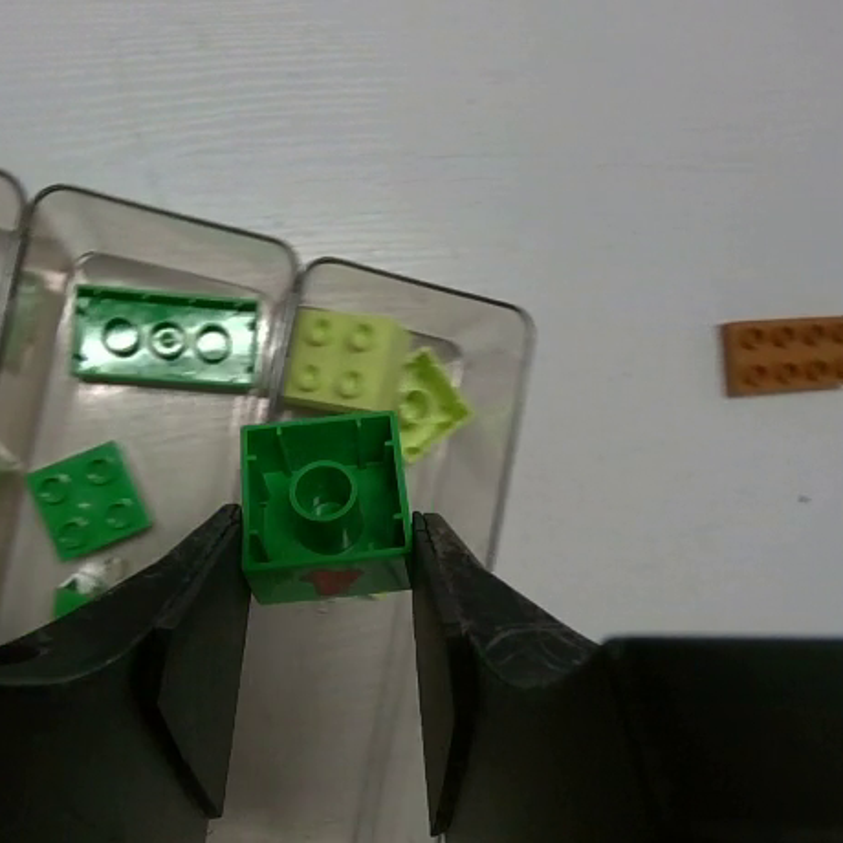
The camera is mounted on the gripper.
Which way would a fan aimed from the dark green lego near (88, 503) at the orange-brown lego near (781, 356) push the air, left or right as seen by the camera?
Answer: right
Want the dark green lego near (88, 503) farther from the image centre? Push it from which side, right or left?
Answer: right
